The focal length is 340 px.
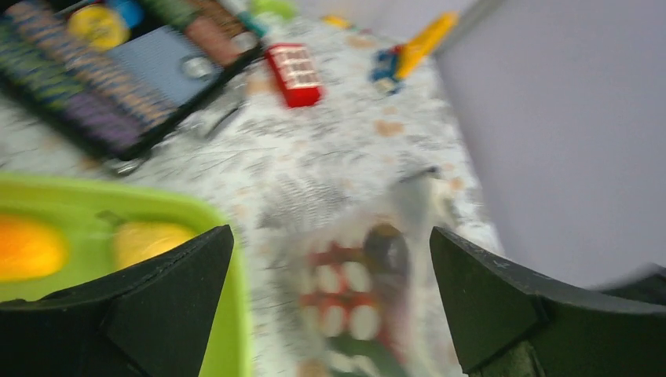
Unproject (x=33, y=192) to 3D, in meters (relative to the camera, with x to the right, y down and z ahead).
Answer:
(-0.246, 0.001, 0.272)

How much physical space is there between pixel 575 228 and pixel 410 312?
0.545 meters

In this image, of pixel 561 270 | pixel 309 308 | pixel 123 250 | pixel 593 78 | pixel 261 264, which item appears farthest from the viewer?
pixel 561 270

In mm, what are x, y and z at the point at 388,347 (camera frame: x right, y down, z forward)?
(44, 126, 273)

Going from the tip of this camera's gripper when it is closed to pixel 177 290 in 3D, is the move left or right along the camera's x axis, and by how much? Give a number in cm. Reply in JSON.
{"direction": "left", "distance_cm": 4.4}

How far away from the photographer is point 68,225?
313mm

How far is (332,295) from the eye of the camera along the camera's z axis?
33.0cm

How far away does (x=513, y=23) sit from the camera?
70.2cm

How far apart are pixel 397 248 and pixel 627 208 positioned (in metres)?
0.539

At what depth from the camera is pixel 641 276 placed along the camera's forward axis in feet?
0.781

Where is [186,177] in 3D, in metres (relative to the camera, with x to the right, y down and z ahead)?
(-0.178, -0.018, 0.405)

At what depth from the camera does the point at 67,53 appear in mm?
341

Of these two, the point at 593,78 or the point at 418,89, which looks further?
the point at 418,89

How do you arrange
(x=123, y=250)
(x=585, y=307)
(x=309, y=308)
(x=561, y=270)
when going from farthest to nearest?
(x=561, y=270)
(x=309, y=308)
(x=123, y=250)
(x=585, y=307)

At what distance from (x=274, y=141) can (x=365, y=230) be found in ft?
0.828

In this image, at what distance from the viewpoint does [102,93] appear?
347mm

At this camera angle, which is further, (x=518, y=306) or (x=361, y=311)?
(x=361, y=311)

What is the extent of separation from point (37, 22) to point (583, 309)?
0.479 meters

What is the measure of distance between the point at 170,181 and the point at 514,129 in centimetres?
66.8

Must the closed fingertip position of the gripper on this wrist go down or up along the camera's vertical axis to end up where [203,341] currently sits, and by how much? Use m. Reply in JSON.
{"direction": "down", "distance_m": 0.034}

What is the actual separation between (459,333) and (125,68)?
42.1cm

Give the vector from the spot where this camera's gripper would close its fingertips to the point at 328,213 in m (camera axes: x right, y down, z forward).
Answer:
(-0.007, 0.012, 0.351)

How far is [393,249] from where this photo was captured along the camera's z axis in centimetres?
26.9

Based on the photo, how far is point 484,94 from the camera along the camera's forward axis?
0.763 metres

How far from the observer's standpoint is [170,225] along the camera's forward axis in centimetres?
31.9

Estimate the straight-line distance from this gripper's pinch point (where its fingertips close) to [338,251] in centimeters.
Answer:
17.9

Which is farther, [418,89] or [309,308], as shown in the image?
[418,89]
